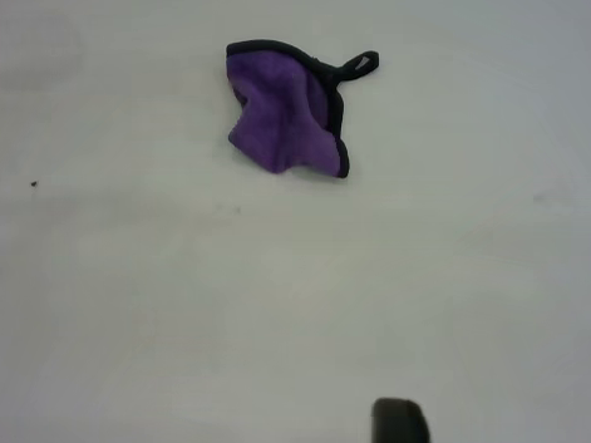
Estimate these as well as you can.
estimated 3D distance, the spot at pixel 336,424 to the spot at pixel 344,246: 0.13 metres
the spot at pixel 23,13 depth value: 0.66 metres
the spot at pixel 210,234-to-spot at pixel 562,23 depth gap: 0.12 metres
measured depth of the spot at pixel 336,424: 0.47 metres
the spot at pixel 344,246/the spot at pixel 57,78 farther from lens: the spot at pixel 57,78
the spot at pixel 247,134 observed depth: 0.57 metres
